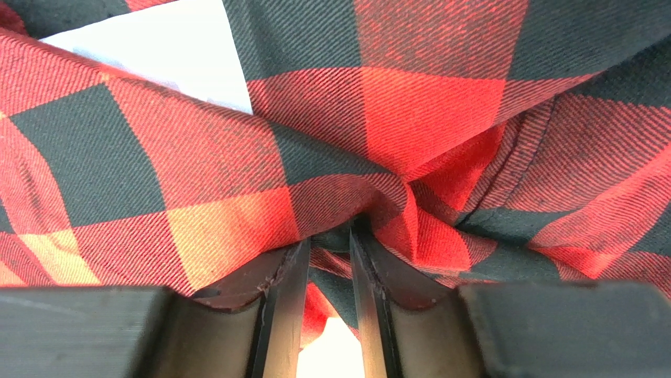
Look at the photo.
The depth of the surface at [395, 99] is 9.9 cm.
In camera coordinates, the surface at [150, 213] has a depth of 11.3 cm.
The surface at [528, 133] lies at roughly 11.5 cm from the camera.
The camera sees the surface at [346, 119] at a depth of 10.5 cm.
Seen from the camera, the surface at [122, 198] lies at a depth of 11.3 cm.
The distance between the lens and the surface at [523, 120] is 11.4 cm.
